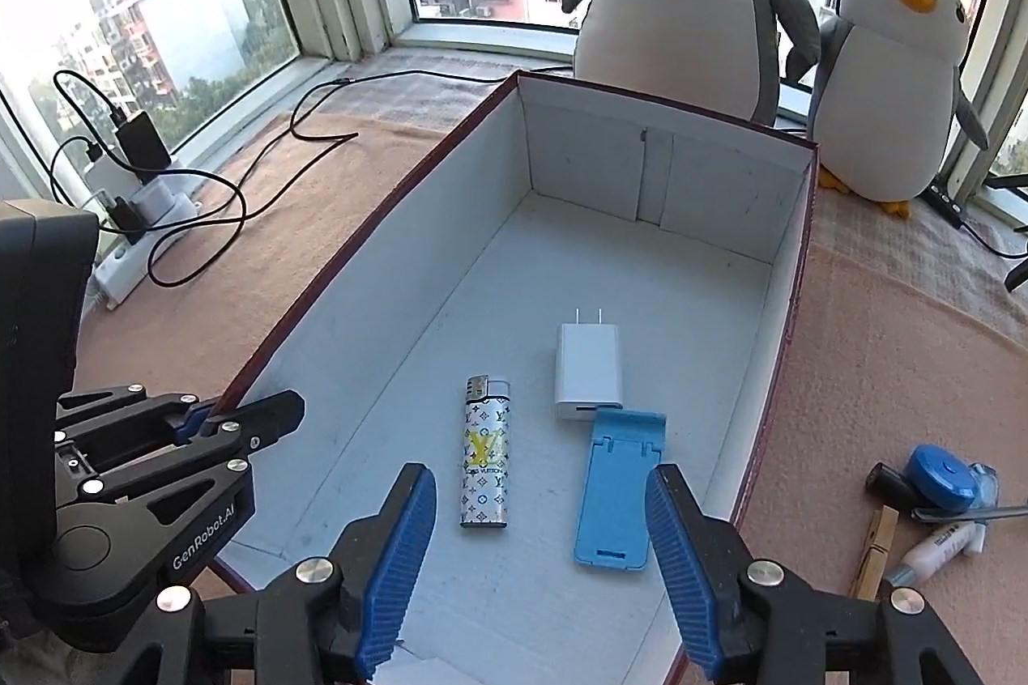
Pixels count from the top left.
Operator: Sorting detections by x descending, would the clothespin come before or after an object sitting exactly at the image centre?
Robot: before
Operator: If the patterned lighter and the blue tape measure were packed into a tray keeping their left-to-right order from the photo, which end would the patterned lighter go in, left or right?
Robot: left
Operator: If I push the blue tape measure from its right side, will it move away from the centre or toward the centre of the photo?
Robot: toward the centre
Operator: Reading the scene right to left like a line of text, which comes first, the clothespin or the patterned lighter?
Robot: the clothespin
